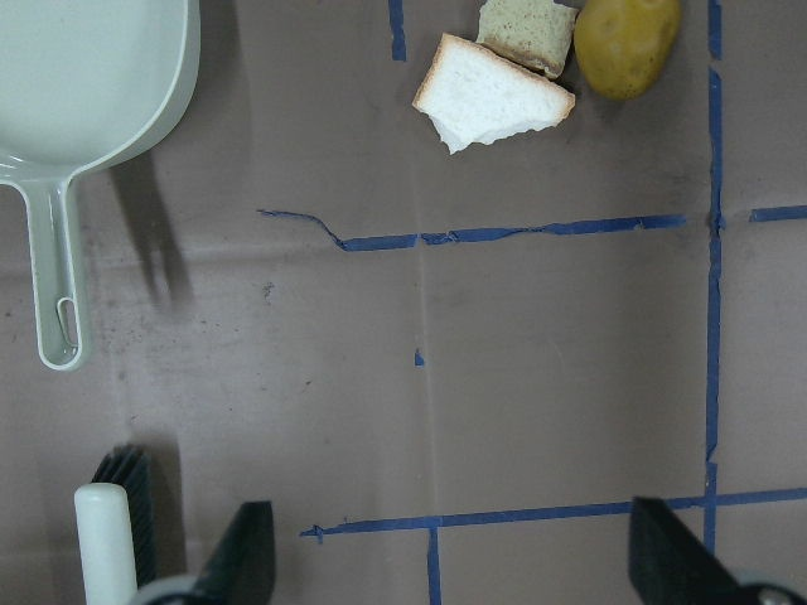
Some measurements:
Q1. To keep the handle at pixel [57, 270] in the shot while discarding one half, right or left, which half goes?
A1. right

Q2. Seen from the wrist camera, if the arm fetches the handle at pixel [57, 270] and brings it back to the gripper's starting point, is the trip back a move to the left?
A2. no

Q3. Which side of the image, left or right, is farther from the pale dustpan at pixel [98, 72]?
A3. right

